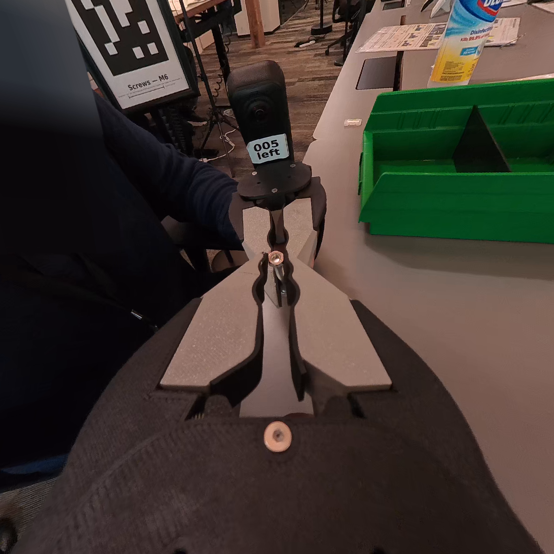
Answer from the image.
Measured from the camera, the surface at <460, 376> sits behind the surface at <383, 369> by 15.0 centimetres.
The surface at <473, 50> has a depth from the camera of 47.9 centimetres.
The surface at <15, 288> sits 21.1 centimetres from the camera.
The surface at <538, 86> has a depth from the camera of 30.8 centimetres.
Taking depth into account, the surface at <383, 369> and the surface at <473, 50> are 74.3 centimetres apart.
